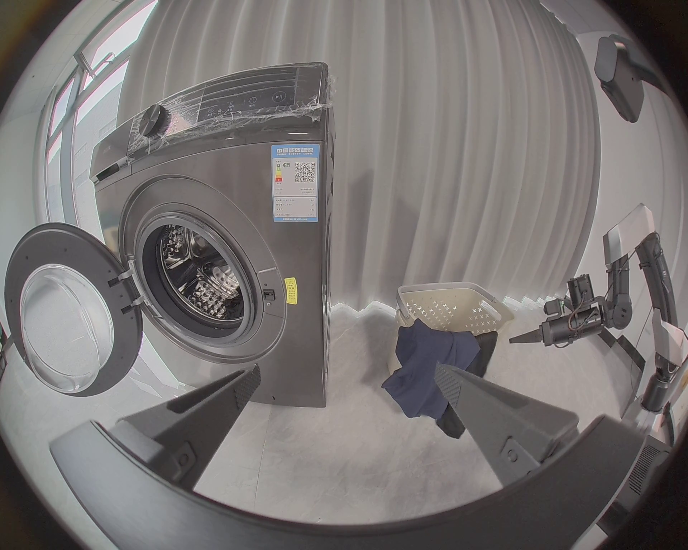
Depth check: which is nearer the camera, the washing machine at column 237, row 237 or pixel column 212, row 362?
the washing machine at column 237, row 237

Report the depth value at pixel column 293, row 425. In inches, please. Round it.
19in

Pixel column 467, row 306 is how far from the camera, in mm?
677mm

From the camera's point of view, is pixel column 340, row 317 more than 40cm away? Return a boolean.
true

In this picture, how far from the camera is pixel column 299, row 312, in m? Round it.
0.34m

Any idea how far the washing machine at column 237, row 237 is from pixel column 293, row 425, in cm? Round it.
58cm

